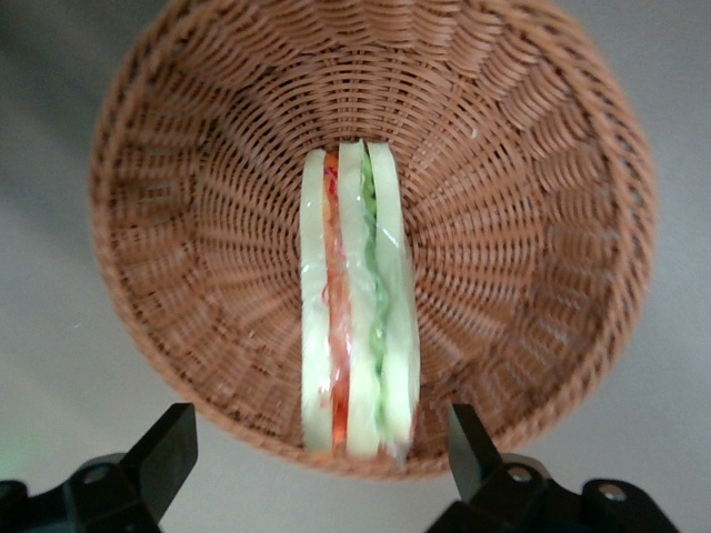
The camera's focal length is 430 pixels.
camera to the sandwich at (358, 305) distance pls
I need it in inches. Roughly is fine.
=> I'd estimate 8 in.
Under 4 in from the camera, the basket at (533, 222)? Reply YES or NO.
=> NO
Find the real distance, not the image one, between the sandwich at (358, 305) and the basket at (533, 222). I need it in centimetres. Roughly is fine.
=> Somewhere around 12 cm.
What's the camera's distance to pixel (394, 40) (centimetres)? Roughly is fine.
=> Its depth is about 21 cm.
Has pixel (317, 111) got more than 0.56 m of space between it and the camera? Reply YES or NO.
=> NO
